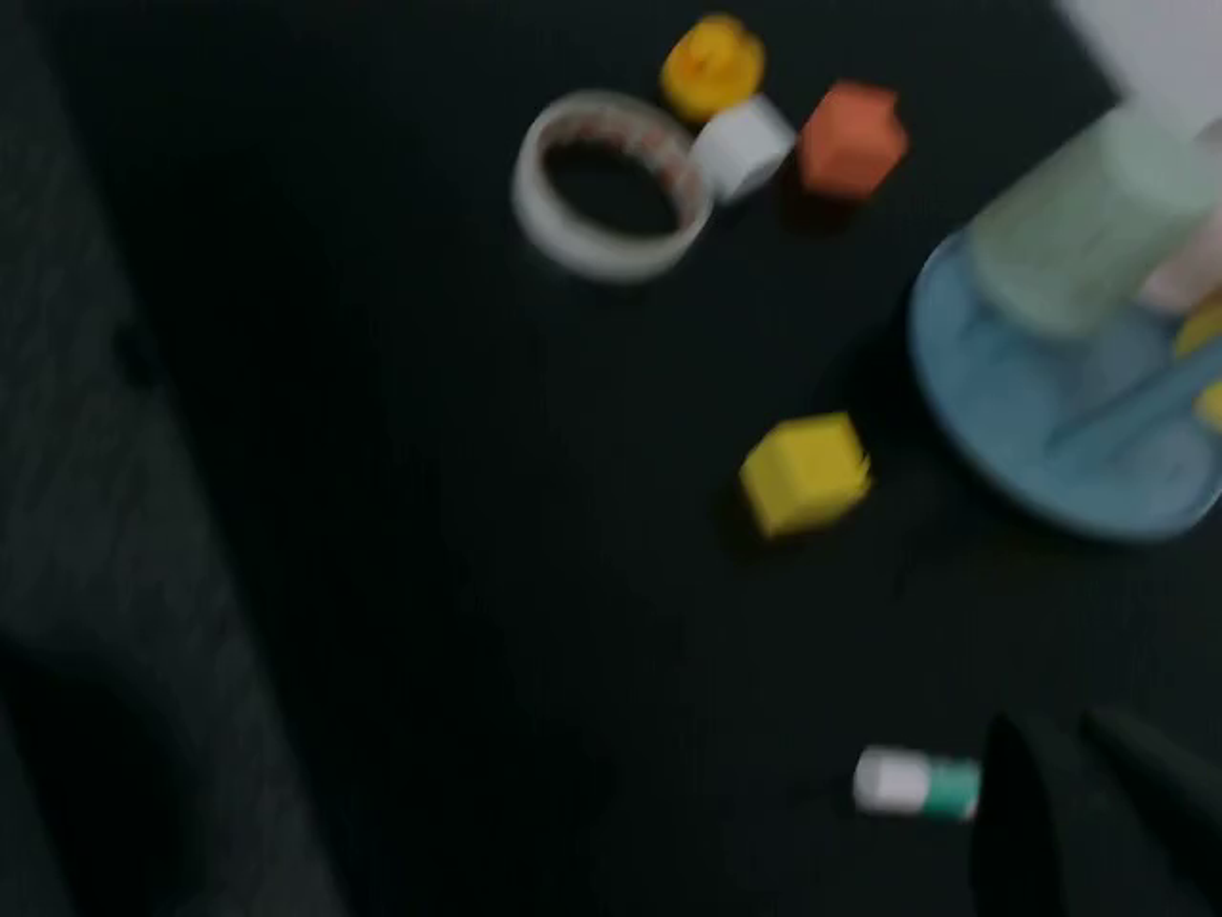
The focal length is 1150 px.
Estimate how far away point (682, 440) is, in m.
0.497
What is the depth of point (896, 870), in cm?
45.3
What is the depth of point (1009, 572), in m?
0.534
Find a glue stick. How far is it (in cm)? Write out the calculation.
Pixel: (917, 782)
Edge pixels: (913, 816), (919, 752)
Size in pixels = sqrt((919 - 913)^2 + (816 - 752)^2) = 64 px
Real size ≈ 2.6 cm
Distance from the camera = focal length * real size / size in pixels = 1150 * 2.6 / 64 = 46.7 cm
